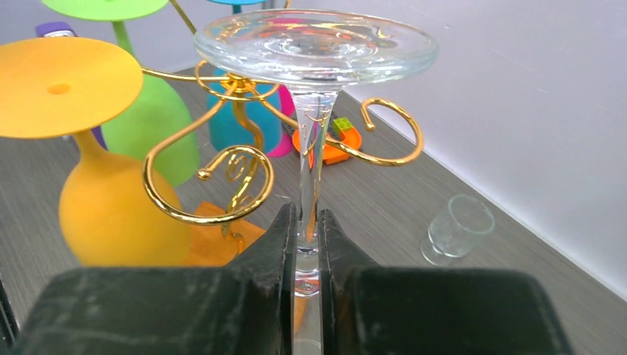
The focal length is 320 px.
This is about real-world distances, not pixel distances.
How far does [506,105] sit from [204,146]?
0.555 m

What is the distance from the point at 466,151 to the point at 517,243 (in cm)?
19.9

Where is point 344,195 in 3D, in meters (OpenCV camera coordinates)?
(0.052, 0.031, 0.584)

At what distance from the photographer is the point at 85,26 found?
2.062 feet

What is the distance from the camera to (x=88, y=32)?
637mm

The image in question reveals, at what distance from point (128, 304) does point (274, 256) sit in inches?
2.20

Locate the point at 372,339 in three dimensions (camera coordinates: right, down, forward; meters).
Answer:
(0.005, 0.015, 0.030)

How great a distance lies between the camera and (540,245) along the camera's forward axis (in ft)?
1.909

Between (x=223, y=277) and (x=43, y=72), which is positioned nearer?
(x=223, y=277)

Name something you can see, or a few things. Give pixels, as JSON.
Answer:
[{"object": "wine glass", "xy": [313, 44]}]

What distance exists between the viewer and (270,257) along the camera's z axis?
0.281 feet

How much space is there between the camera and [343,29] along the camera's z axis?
3.80 inches

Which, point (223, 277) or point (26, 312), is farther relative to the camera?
point (26, 312)

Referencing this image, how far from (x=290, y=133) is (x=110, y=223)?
0.484m

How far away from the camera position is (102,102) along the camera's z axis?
147 mm

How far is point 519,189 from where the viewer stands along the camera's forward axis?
0.609 m

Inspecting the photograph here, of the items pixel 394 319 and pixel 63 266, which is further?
pixel 63 266

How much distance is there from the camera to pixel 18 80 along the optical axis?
0.481 ft
